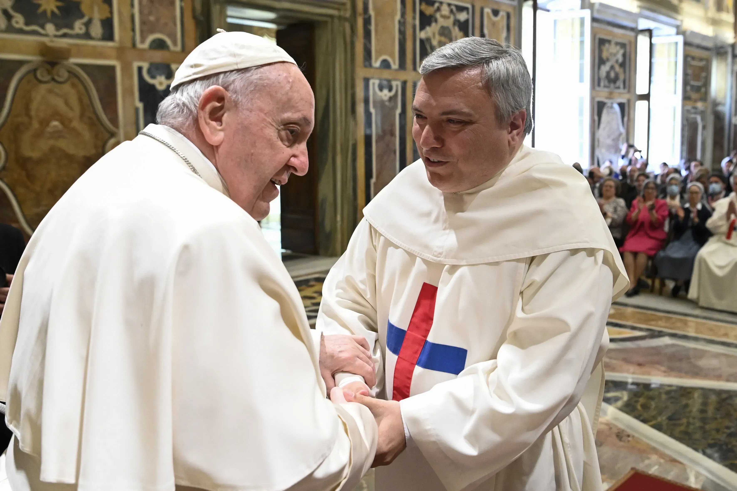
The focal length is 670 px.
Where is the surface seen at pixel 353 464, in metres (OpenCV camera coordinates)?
(-0.03, 0.42, 1.29)

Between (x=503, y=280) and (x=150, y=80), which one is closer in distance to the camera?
(x=503, y=280)

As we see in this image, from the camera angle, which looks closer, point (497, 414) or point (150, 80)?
point (497, 414)

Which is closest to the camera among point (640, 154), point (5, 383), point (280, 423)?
point (280, 423)

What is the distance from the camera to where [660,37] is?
17.3 meters

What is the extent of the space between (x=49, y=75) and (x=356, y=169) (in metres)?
4.07

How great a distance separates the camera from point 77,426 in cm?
112

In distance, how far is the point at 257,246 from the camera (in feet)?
3.90

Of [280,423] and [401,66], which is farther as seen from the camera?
[401,66]

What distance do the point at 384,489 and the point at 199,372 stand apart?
3.60 ft

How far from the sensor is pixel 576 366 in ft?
5.40

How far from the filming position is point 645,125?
16.4 metres

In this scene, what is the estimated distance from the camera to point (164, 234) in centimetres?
112

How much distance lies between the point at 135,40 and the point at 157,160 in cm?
645

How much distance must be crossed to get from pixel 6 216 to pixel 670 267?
696 cm

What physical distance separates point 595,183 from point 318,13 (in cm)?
459

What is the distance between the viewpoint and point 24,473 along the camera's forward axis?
1.30 m

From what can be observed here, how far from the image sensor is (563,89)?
46.4ft

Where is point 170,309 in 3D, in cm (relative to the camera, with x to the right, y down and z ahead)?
(-32, 10, 109)

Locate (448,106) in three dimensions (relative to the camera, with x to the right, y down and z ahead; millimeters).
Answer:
(212, -367, 1769)

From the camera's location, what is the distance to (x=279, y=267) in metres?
1.23

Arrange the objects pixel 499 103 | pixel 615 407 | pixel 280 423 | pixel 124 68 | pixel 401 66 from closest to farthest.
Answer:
pixel 280 423 → pixel 499 103 → pixel 615 407 → pixel 124 68 → pixel 401 66

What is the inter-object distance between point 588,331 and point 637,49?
15.8 metres
